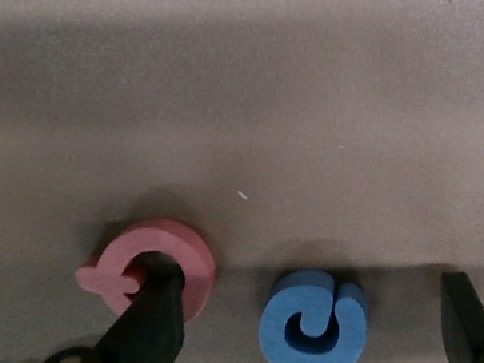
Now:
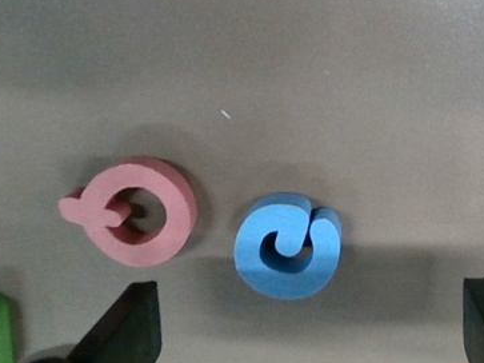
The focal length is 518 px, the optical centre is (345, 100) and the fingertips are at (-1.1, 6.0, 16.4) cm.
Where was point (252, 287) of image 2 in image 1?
out of view
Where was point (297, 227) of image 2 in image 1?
[321, 307]
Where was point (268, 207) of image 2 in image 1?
[292, 288]
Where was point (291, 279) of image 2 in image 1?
[318, 360]
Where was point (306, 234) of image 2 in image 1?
[330, 314]
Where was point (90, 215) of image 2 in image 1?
[107, 283]
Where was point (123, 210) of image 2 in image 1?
[140, 275]
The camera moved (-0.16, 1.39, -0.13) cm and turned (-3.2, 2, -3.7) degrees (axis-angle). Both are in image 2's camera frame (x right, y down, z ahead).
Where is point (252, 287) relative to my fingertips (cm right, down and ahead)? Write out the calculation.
Same point in image 1: out of view, so can't triangulate
Depth by eye ~ 15.3 cm
Right of the camera = (x - centre x) * depth / focal length = (252 - 345) * 15.3 / 518 = -2.7 cm
Down from the camera = (y - centre y) * depth / focal length = (287 - 100) * 15.3 / 518 = 5.5 cm
Offset = (right, down, depth) - fingertips = (-2.7, 5.5, 15.3) - (-1.1, 6.0, 16.4) = (-1.6, -0.5, -1.1) cm
Would closing now pinch that exact spot? yes
